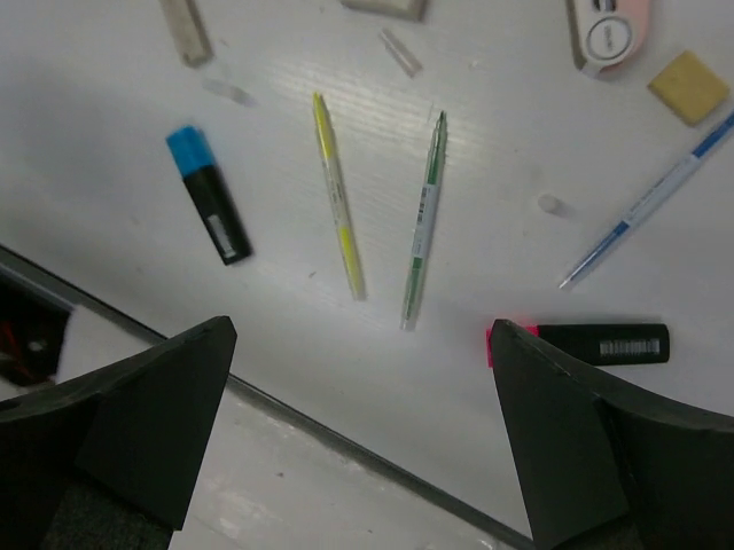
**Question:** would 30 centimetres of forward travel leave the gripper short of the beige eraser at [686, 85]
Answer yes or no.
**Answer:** no

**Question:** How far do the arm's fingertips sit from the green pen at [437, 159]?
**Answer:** 17.2 centimetres

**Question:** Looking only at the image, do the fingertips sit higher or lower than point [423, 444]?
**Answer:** higher

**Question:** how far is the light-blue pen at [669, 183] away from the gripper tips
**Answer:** 21.1 centimetres

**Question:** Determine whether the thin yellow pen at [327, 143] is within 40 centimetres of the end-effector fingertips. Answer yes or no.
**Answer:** yes

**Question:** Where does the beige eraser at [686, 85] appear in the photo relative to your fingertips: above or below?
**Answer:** above

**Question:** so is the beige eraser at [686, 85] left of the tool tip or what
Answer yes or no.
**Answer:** no

